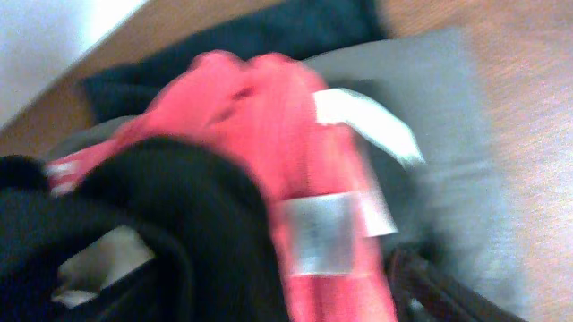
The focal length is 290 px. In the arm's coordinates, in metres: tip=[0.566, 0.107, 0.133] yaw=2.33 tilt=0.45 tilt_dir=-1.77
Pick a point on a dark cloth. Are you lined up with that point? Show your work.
Dark cloth: pixel (303, 28)
Spot straight below the gripper: (296, 246)
Gap right in the picture ≈ -0.022 m, after correcting for the viewing angle (in raw pixels, the point is right of the landing spot)
Gap up in the picture ≈ 0.118 m
Picture right, in the arm's axes = (cos(yaw), sin(yaw)) = (cos(2.33), sin(2.33)) = (-0.688, 0.725)
Picture up, in the arm's axes = (-sin(yaw), cos(yaw)) = (-0.725, -0.688)
Move = gap right * picture right + gap up * picture up = -0.022 * (-0.688, 0.725) + 0.118 * (-0.725, -0.688) = (-0.070, -0.097) m
Goal = tip + move = (0.566, 0.107) + (-0.070, -0.097) = (0.496, 0.010) m
Distance to move = sqrt((-0.070)^2 + (-0.097)^2) = 0.120 m
Lined up (within 0.02 m)? 0.120 >= 0.02, so no
